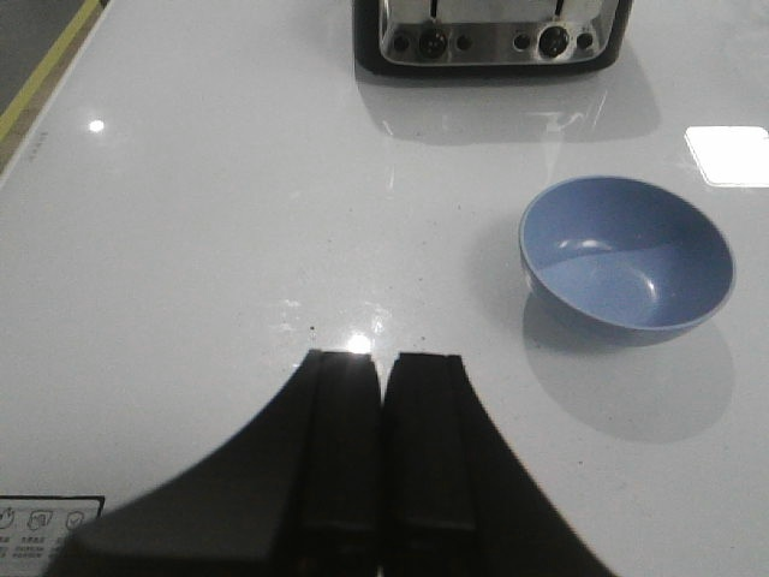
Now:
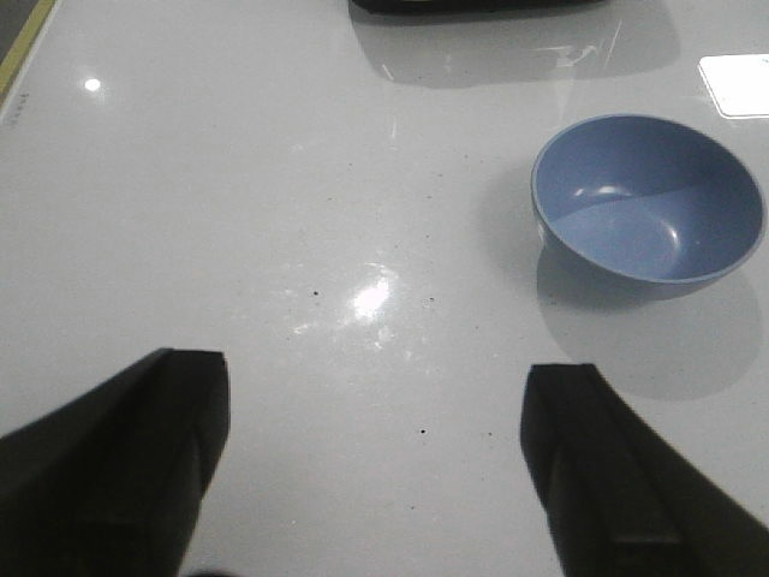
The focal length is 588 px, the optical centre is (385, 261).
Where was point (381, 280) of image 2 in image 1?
[375, 318]
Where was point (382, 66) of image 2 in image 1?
[384, 122]
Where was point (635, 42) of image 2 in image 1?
[618, 112]
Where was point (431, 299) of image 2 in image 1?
[422, 338]
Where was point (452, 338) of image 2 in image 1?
hidden
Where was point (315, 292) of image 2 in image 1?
[311, 327]
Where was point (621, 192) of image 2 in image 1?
[603, 247]
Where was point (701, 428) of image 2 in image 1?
[676, 470]
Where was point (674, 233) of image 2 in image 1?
[652, 285]
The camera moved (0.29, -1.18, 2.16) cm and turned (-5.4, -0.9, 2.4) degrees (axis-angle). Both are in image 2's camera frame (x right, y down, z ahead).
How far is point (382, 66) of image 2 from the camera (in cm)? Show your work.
Match in image 1: (384, 122)
Lens distortion: small
Corrected for the turn = (384, 122) rotated by (5.4, 0.9, -2.4) degrees = (386, 62)
Shift in x = 386 - 382 = 4 px, too small to triangulate
Depth by eye ~ 53.2 cm
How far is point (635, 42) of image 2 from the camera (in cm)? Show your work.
Match in image 1: (618, 112)
Lens distortion: small
Corrected for the turn = (618, 112) rotated by (5.4, 0.9, -2.4) degrees = (628, 40)
Shift in x = 628 - 635 = -7 px, too small to triangulate
Depth by eye ~ 52.9 cm
